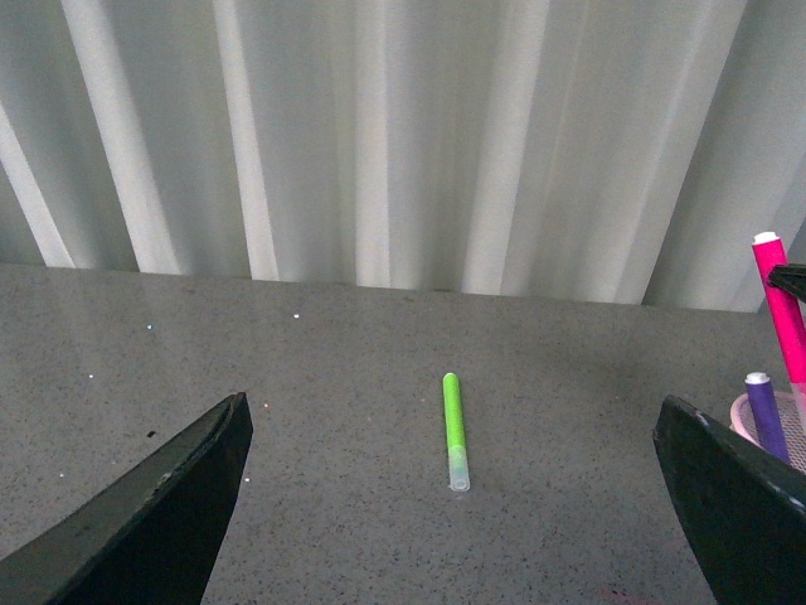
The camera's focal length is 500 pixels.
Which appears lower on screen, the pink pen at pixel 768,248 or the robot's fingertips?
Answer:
The robot's fingertips are lower in the picture.
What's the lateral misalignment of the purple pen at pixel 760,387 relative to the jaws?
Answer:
Approximately 24.9 cm to the right.
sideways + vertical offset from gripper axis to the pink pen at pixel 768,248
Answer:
Move 22.5 cm to the right and 5.6 cm down.
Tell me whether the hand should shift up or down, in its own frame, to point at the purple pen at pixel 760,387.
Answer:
Move the gripper down.
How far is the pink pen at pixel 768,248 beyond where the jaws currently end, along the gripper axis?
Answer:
About 21.6 cm, forward only.
